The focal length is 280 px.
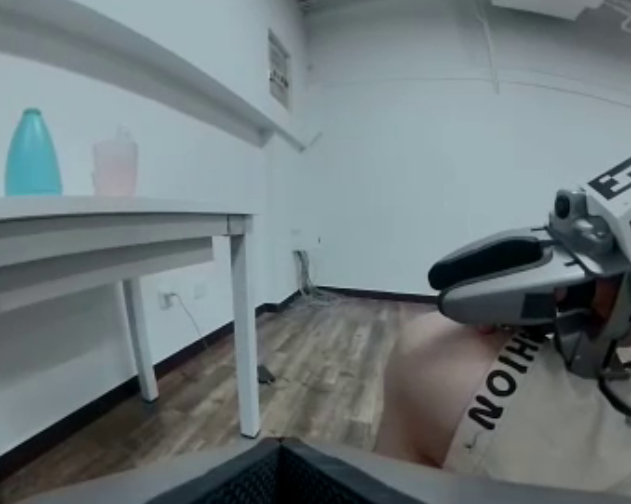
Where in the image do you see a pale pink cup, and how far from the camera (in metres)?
[112, 164], 0.392 metres

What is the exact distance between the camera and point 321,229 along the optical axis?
281.6 centimetres

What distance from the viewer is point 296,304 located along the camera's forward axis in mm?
2554

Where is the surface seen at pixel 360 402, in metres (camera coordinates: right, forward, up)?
(0.203, 1.076, -0.629)

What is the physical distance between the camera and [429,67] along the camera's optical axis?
241.9 cm

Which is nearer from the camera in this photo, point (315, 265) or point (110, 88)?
point (110, 88)

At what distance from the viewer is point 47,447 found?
1.831 ft

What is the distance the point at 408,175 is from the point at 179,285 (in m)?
2.166

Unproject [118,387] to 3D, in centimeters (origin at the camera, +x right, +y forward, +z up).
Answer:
(-82.6, 90.9, -55.0)

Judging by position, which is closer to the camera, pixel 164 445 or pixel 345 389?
pixel 164 445

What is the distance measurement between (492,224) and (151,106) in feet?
8.798

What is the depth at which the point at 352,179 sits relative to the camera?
8.857 feet

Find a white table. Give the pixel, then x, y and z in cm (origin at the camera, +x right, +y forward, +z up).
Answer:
(54, 231), at (-32.6, 27.2, 4.1)

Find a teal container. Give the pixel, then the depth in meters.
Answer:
[34,153], 0.265 meters

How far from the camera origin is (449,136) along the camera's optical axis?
8.028ft

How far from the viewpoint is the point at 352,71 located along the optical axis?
8.502ft

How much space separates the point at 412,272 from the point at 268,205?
4.797 ft

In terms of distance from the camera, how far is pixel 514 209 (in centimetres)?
234.9

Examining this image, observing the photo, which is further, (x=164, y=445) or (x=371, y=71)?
(x=371, y=71)

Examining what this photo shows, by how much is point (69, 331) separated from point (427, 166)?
9.143 ft
